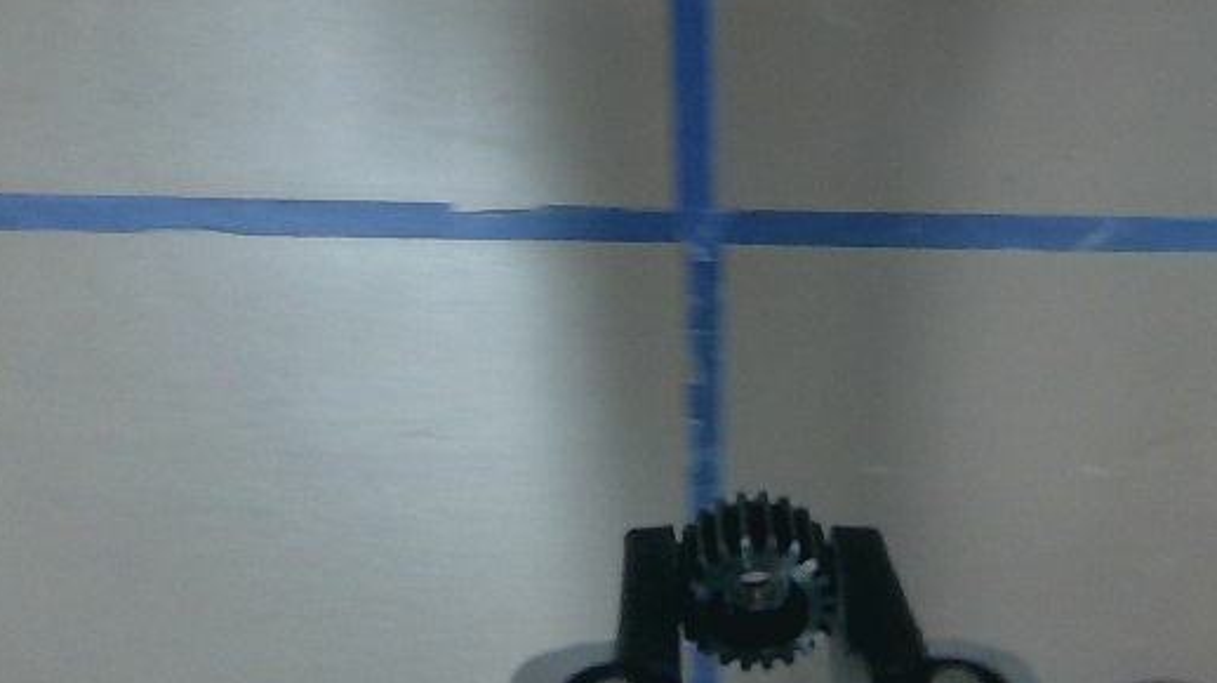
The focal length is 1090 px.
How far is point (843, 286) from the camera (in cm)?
30.6
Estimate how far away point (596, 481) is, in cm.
33.1
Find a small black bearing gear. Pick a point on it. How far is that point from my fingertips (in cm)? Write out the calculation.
Where the fingertips would meet: at (752, 595), depth ≈ 16.0 cm
Small black bearing gear: at (759, 571), depth ≈ 15.0 cm
Ahead = object depth - fingertip depth = 15.0 - 16.0 = -1.0 cm
Right of the fingertips ≈ 0.0 cm
Down from the fingertips ≈ -0.7 cm
Straight-line distance = sqrt(ahead^2 + right^2 + down^2) = sqrt((-1.0)^2 + 0.0^2 + (-0.7)^2) = 1.2 cm
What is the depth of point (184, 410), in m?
0.32
